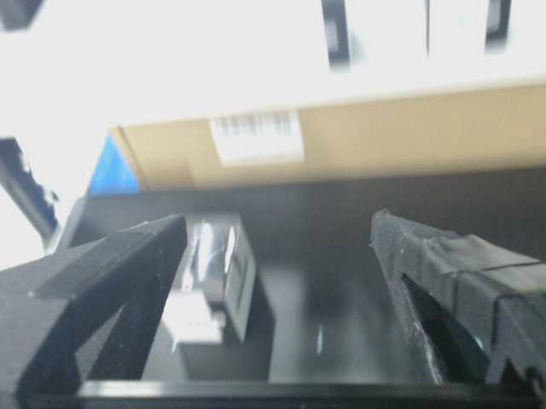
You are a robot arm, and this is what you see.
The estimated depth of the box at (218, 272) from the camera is 33.5 centimetres.
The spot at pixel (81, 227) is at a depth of 46.2 centimetres.
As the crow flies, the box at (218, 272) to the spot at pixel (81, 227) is 18.1 centimetres.
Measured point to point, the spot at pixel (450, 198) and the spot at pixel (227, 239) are 17.3 centimetres apart.
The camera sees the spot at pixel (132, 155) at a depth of 44.7 centimetres.
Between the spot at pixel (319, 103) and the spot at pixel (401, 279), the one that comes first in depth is the spot at pixel (401, 279).
